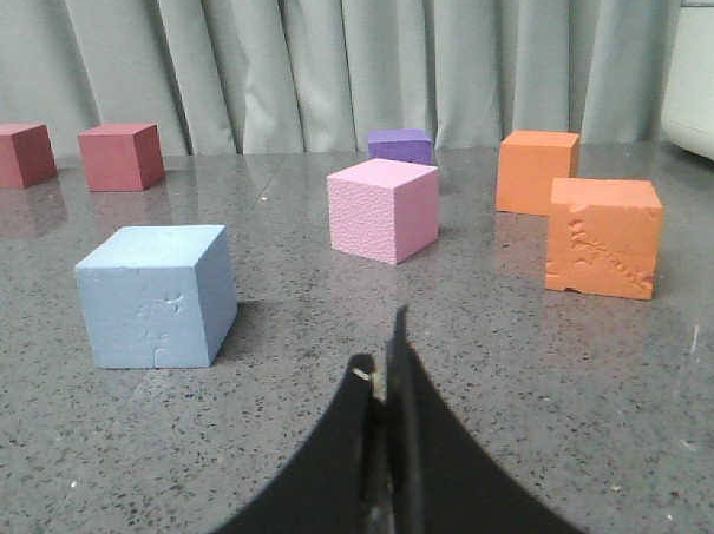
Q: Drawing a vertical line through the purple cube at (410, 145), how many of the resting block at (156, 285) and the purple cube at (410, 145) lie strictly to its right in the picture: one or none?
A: None.
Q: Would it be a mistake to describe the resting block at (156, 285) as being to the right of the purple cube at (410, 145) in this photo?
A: Yes.
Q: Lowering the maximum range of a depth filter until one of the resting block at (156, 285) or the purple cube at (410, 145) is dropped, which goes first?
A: The purple cube.
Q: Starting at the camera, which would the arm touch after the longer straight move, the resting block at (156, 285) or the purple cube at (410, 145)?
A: The purple cube.
